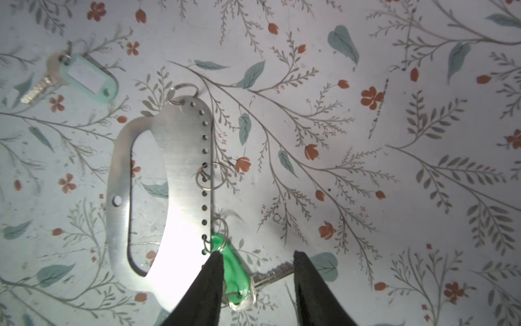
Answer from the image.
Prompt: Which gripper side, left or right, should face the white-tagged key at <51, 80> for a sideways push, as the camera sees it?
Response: Left

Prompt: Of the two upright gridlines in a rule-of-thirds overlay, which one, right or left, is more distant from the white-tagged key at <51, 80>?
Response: Right

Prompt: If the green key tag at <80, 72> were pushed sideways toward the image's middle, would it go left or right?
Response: Right

